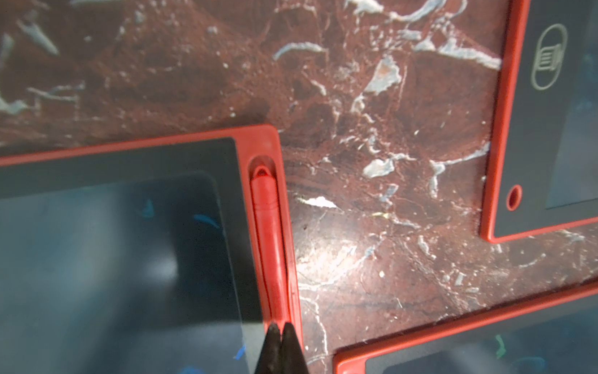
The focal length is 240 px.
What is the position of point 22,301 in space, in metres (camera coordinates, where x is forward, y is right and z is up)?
(0.078, -0.100, -0.039)

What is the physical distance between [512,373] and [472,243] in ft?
0.31

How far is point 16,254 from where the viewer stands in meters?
0.07

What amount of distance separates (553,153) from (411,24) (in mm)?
85

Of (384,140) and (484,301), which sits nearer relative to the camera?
(384,140)

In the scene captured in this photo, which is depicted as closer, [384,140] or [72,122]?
[72,122]

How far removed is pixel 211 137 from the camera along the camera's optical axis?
8.0cm

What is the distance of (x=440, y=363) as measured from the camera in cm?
13.5

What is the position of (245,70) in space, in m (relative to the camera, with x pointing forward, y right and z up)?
(0.080, -0.018, 0.036)

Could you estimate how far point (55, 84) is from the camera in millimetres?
68

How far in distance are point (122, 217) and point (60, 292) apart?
0.04 metres

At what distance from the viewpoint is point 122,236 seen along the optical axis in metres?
0.08

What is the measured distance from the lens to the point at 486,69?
0.10 metres

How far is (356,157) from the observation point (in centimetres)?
9.7

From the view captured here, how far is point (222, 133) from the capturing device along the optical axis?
81 mm

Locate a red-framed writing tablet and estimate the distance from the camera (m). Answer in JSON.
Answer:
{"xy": [84, 260], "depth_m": 0.079}

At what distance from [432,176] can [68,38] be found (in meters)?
0.14

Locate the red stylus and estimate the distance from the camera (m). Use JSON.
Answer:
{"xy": [267, 235], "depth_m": 0.090}

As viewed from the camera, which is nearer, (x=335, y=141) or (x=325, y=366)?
(x=335, y=141)
